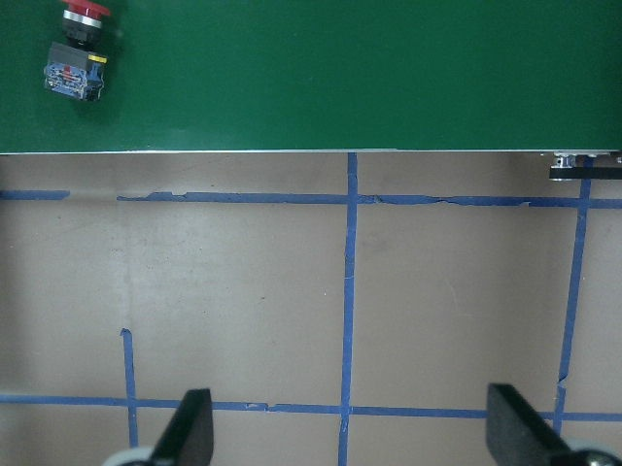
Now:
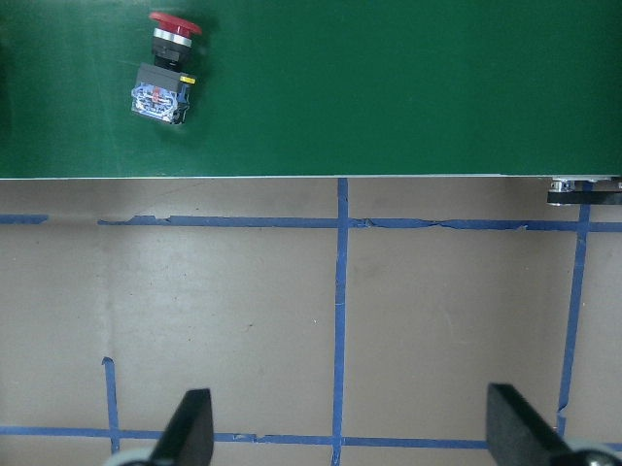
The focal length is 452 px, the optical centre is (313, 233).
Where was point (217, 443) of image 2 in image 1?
[230, 412]
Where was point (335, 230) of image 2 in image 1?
[345, 206]
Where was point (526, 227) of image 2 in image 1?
[529, 204]
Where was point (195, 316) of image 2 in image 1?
[210, 288]
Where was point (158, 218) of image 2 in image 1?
[175, 195]
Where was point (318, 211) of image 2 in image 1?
[328, 187]
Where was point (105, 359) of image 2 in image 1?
[123, 330]
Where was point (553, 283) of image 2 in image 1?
[554, 258]
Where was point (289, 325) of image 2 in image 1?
[300, 298]
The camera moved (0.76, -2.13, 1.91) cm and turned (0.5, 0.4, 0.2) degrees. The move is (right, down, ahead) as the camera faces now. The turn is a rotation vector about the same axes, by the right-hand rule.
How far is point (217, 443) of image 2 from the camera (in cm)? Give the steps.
Match in image 1: (230, 412)
Lens distortion: small
With the camera's turn undone = (230, 412) rotated by (-0.5, -0.4, -0.2) degrees = (227, 417)
Parallax in y = 417 - 443 = -26 px
Pixels from centre = 417 - 233 = 184 px
Depth = (focal length × move down - pixels from centre × move ahead) / parallax = (452 × (-2.13) - 184 × 1.91) / (-26) = (-962.76 - 351.44) / (-26) = -1314.2 / (-26) = 50.5 cm
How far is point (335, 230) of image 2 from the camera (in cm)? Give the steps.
Match in image 1: (345, 206)
Lens distortion: small
With the camera's turn undone = (345, 206) rotated by (-0.5, -0.4, -0.2) degrees = (342, 210)
Parallax in y = 210 - 230 = -20 px
Pixels from centre = 210 - 233 = -23 px
Depth = (focal length × move down - pixels from centre × move ahead) / parallax = (452 × (-2.13) - (-23) × 1.91) / (-20) = (-962.76 - (-43.93)) / (-20) = -918.83 / (-20) = 45.9 cm
